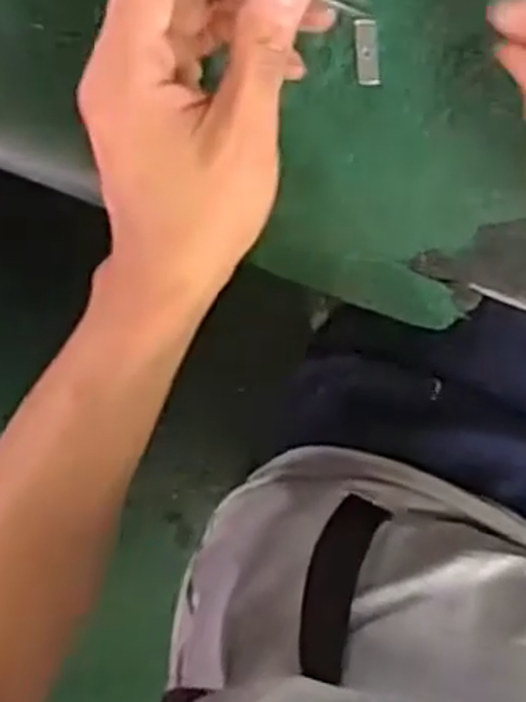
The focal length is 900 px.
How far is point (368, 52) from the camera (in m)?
0.354
